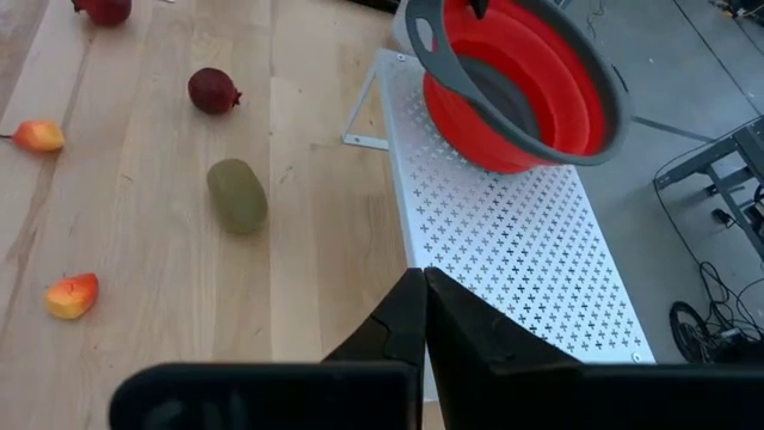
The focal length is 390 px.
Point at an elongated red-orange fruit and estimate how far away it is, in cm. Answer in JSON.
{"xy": [73, 293], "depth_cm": 28.4}
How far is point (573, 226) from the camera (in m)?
0.37
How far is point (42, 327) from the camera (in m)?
0.29
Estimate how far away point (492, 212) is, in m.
0.34
